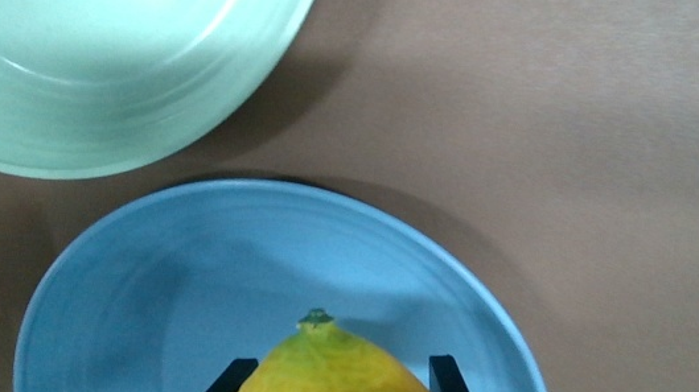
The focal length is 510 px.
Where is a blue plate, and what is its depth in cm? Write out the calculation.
Pixel: (198, 273)
Edges: (24, 318), (501, 308)
Apparent span = √((501 - 24)² + (318 - 308)²) = 477 px
Actual span ≈ 17.0 cm
Distance from the camera = focal length · actual span / apparent span = 510 · 17.0 / 477 = 18.2 cm
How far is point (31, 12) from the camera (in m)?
0.17
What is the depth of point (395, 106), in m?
0.17
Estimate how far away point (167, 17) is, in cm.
16.9
